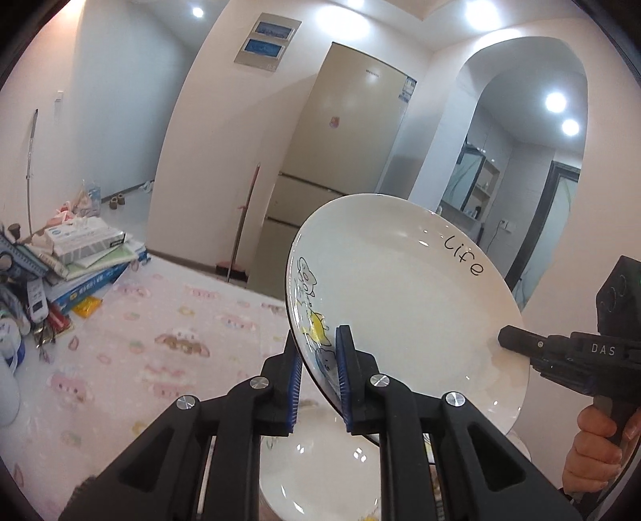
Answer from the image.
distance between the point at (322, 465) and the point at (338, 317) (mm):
257
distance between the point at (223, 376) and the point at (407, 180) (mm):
1533
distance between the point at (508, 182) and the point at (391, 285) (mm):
2592
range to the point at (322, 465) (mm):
254
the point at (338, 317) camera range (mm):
143
